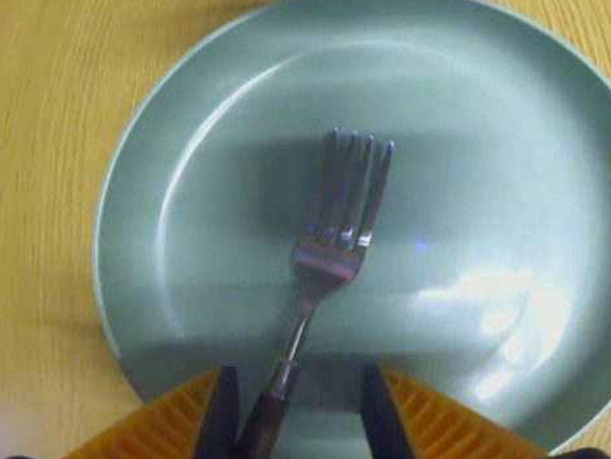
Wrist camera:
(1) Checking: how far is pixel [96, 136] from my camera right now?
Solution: 0.177 meters.
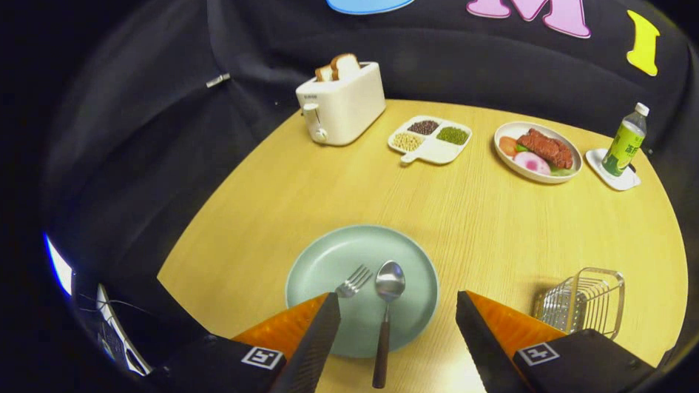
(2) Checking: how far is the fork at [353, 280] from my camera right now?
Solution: 0.307 meters.
